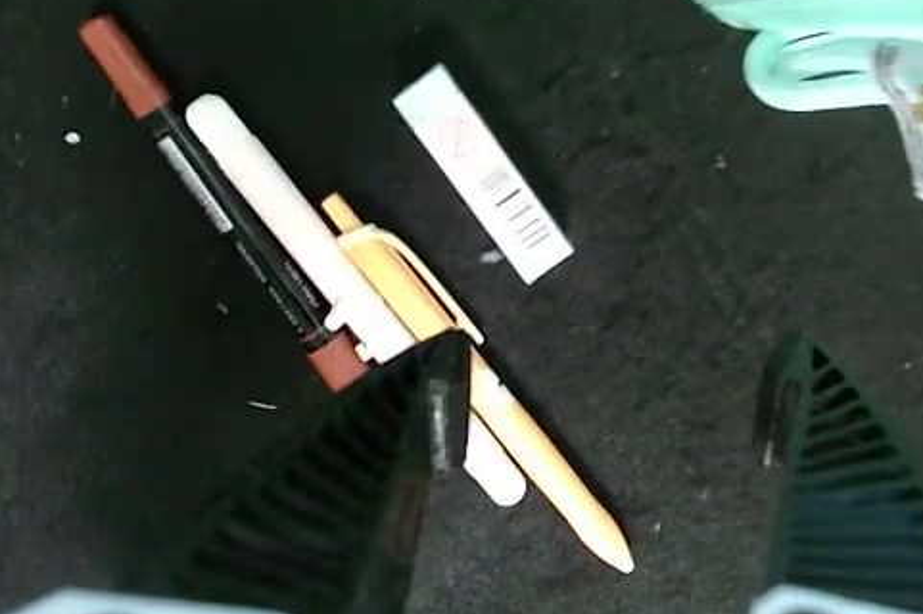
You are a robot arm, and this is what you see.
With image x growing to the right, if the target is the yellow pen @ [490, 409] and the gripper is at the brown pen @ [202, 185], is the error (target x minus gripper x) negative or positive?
positive

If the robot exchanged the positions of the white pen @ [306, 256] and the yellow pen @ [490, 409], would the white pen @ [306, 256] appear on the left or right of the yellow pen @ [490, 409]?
right

